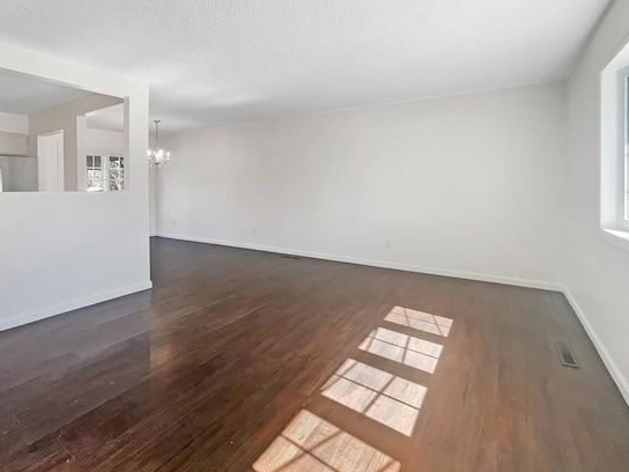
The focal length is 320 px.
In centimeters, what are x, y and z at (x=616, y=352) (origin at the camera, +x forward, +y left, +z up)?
(229, -204, -78)

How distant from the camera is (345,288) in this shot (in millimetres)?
4223

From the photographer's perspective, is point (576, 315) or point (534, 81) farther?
point (534, 81)

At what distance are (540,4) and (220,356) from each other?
348 cm

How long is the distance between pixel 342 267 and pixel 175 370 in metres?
3.41

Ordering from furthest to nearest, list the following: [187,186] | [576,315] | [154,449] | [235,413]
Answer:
[187,186] > [576,315] > [235,413] > [154,449]

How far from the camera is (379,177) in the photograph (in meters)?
5.26

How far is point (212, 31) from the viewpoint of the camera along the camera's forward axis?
2645mm

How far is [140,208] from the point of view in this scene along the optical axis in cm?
389

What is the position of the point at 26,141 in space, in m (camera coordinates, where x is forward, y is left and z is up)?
(5.23, 4.96, 1.62)

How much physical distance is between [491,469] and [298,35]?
10.5 feet

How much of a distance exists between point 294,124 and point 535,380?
5.22 metres

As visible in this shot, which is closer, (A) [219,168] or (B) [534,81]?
(B) [534,81]

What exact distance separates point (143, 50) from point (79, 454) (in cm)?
321

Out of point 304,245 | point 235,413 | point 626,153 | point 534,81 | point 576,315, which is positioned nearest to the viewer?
point 235,413

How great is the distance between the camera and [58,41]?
8.81ft

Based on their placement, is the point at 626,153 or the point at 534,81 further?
the point at 534,81

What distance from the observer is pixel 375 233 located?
17.7 ft

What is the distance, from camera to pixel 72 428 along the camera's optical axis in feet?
5.46

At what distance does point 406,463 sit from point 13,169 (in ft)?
21.7

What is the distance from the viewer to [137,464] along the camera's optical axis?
4.77ft

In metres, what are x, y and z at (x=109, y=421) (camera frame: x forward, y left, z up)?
(1.72, 1.13, -1.01)

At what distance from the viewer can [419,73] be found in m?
3.74
